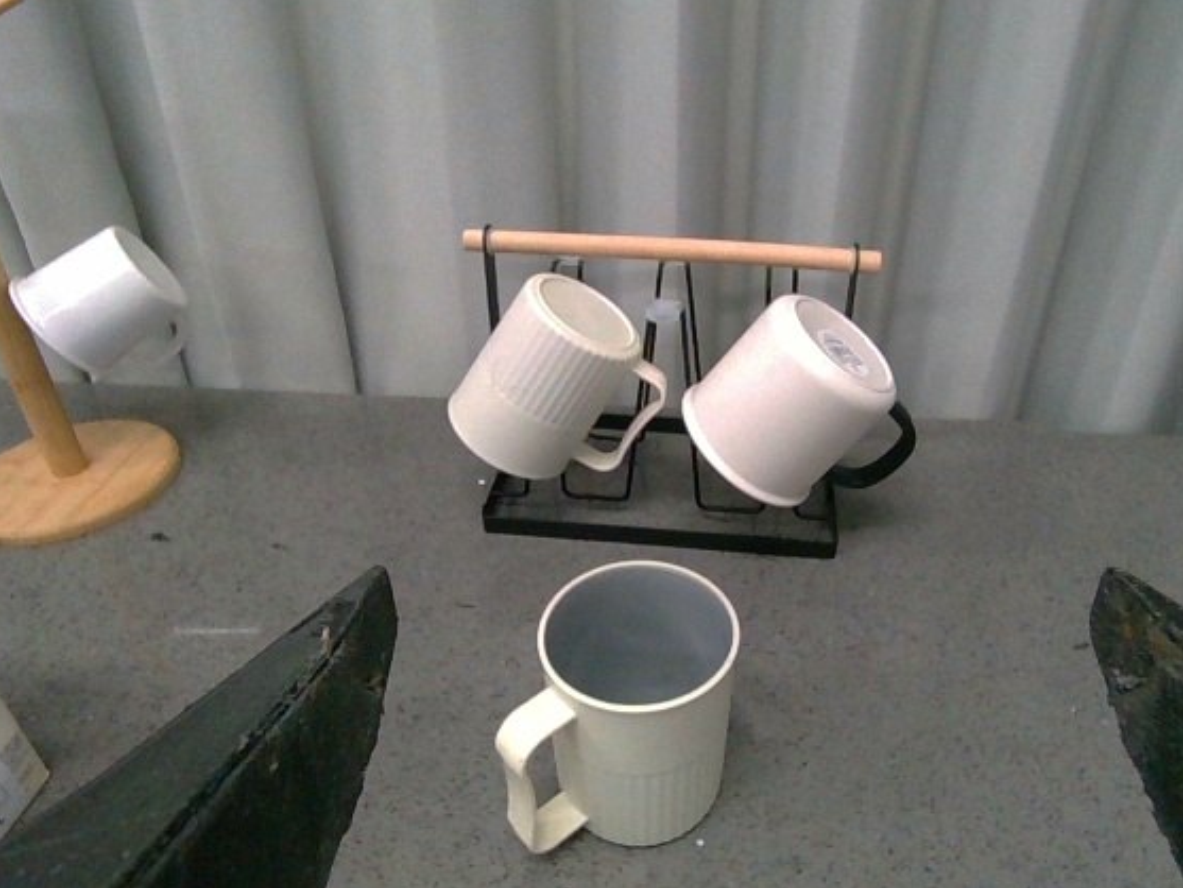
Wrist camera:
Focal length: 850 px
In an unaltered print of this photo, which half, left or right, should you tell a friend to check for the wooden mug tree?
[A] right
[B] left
[B]
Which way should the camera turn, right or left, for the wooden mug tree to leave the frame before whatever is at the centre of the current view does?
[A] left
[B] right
[B]
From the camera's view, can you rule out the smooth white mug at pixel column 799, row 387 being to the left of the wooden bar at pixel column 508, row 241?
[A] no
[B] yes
[B]
